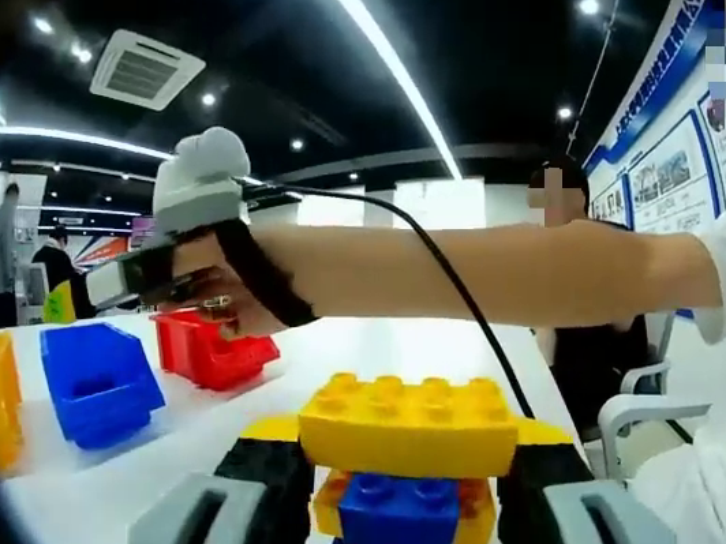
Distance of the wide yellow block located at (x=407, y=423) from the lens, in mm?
68
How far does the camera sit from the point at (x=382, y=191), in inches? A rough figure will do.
192
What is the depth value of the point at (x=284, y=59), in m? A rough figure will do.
1.99
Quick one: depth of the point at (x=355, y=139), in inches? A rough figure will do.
143
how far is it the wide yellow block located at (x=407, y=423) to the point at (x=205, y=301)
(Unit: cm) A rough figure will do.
19
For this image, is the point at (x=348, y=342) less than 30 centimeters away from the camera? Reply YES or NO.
NO
